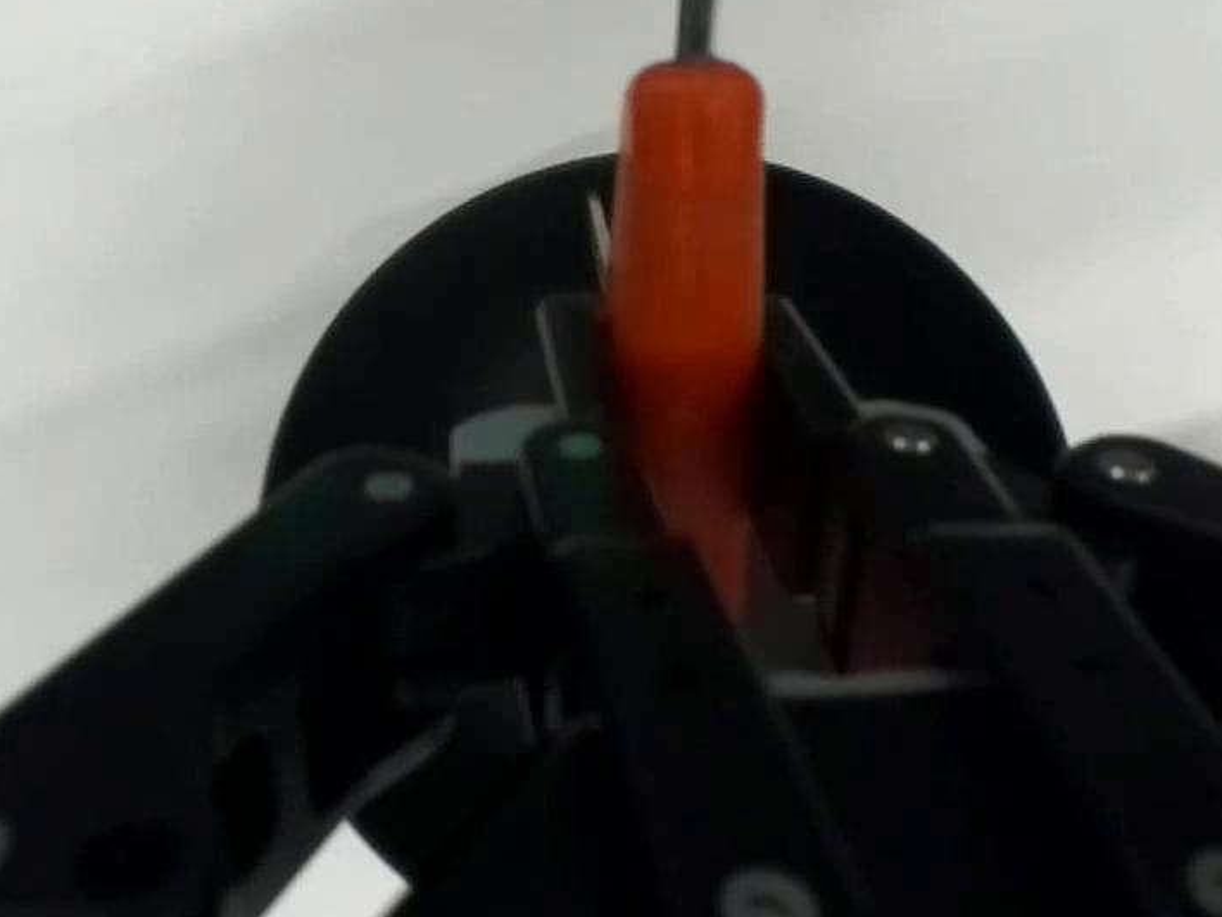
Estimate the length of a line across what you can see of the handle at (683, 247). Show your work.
Real size ~ 1.8 cm
Edges: (610, 245), (765, 251)
Apparent size = sqrt((765 - 610)**2 + (251 - 245)**2) = 155 px
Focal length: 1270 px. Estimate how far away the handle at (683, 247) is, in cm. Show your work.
Depth = focal length * real size / apparent size = 1270 * 1.8 / 155 = 14.7 cm
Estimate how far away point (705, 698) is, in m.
0.083
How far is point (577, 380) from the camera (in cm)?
14.6
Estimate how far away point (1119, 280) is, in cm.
34.5
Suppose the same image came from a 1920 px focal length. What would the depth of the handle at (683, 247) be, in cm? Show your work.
Depth = focal length * real size / apparent size = 1920 * 1.8 / 155 = 22.3 cm
